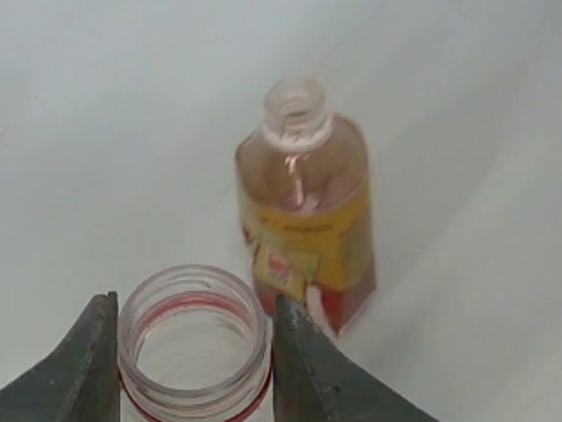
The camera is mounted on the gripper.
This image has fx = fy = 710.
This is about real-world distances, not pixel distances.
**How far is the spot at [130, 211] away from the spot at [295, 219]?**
approx 0.213 m

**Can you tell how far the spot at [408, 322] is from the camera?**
Its depth is about 0.435 m.

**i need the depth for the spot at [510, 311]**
Estimated at 0.434 m.

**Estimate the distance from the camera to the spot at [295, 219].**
0.329 m or so.

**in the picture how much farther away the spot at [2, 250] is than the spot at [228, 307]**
The spot at [2, 250] is farther by 0.352 m.

